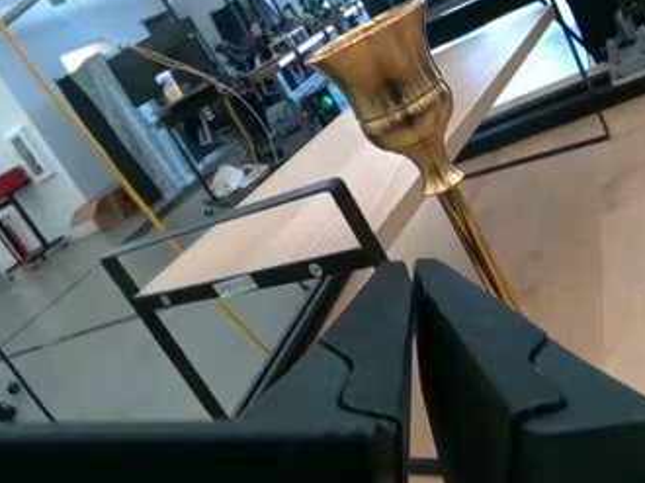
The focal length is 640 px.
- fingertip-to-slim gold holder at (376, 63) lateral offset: 0.3 centimeters left
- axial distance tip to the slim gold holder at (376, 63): 5.1 centimeters
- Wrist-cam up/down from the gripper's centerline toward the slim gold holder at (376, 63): Up
